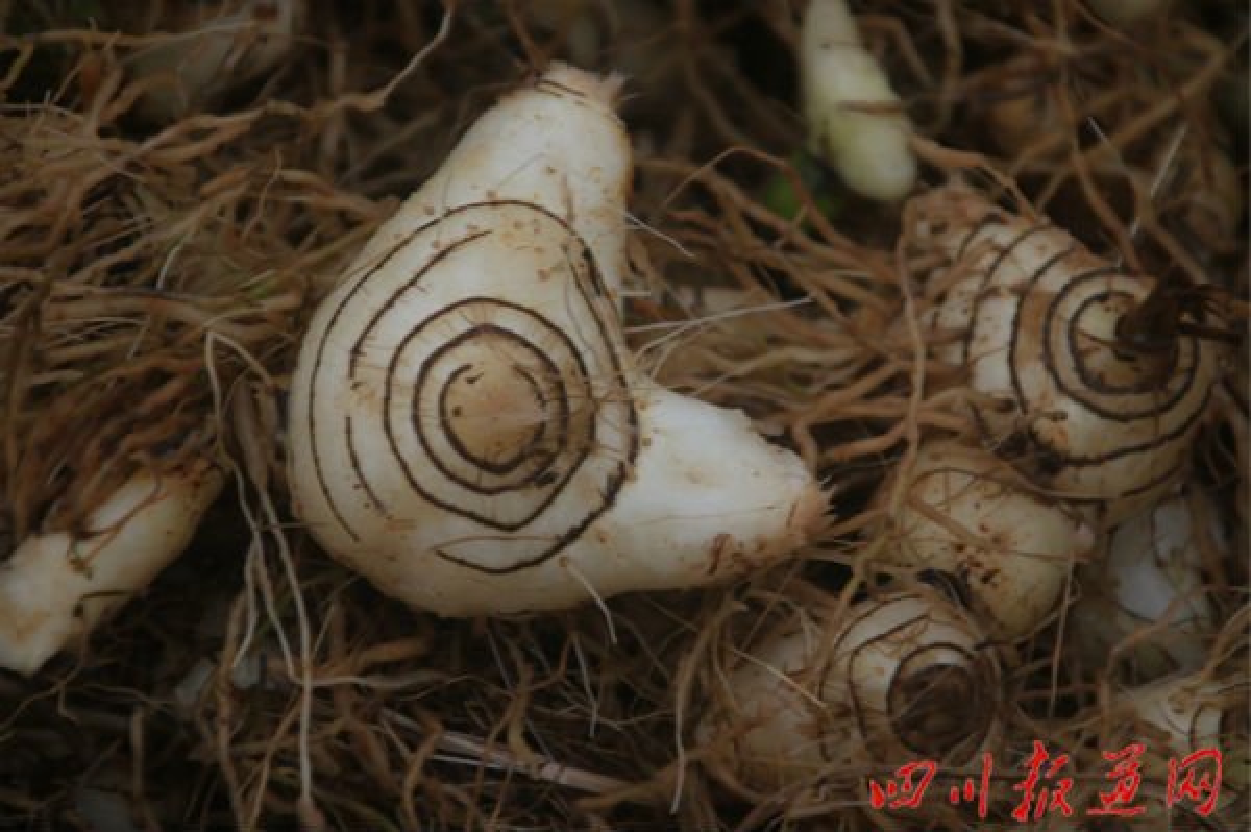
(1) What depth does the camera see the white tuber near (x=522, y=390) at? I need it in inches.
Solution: That's 7.5 in.
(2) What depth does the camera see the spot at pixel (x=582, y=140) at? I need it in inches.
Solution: That's 8.0 in.
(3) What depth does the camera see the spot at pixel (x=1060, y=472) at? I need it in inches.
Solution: That's 8.3 in.
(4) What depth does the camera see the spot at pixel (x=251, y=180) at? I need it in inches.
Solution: That's 8.4 in.
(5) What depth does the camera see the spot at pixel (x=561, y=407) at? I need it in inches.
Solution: That's 7.6 in.
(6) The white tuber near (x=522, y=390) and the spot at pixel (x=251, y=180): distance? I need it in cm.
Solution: My estimate is 3.9 cm.
